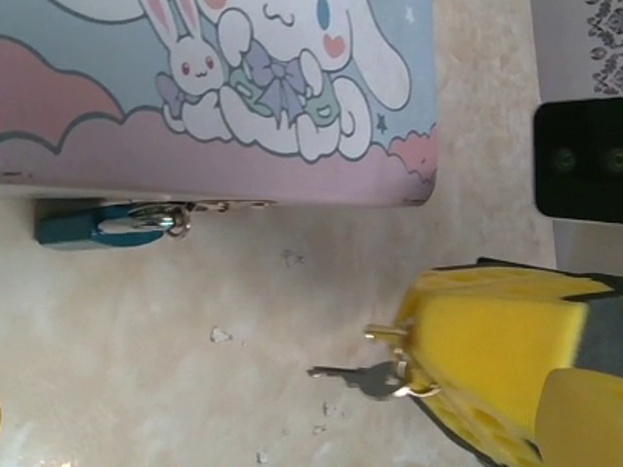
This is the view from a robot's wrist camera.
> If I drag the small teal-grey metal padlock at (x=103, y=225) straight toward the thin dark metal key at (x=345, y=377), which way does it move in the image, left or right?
right
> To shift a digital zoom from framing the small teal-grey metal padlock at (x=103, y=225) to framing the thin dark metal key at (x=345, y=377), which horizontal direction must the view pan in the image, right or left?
right
